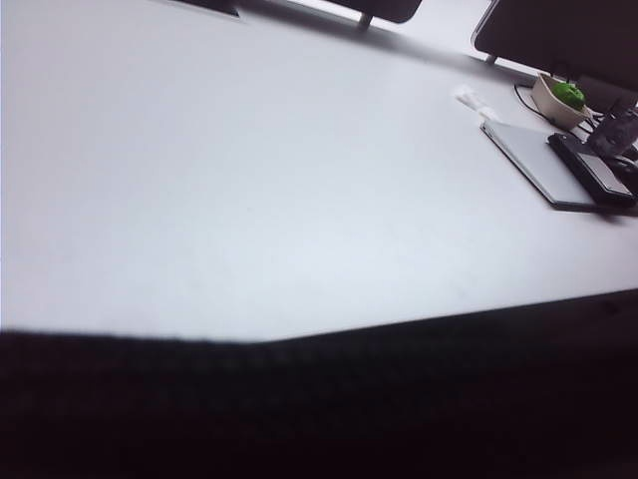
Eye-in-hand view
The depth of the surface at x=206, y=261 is 36 cm.
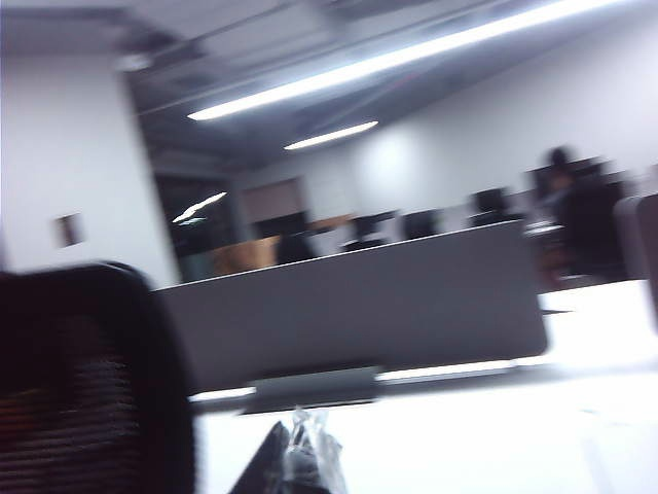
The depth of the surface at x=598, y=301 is 153 cm.
